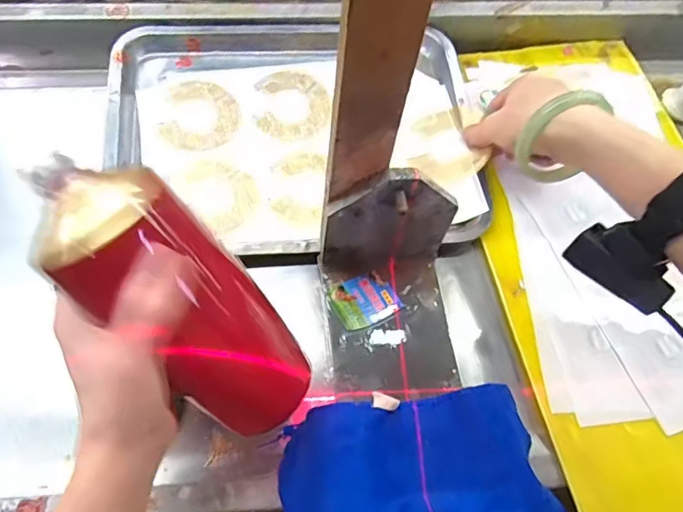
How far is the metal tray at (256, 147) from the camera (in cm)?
50.1
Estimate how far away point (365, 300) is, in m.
0.432
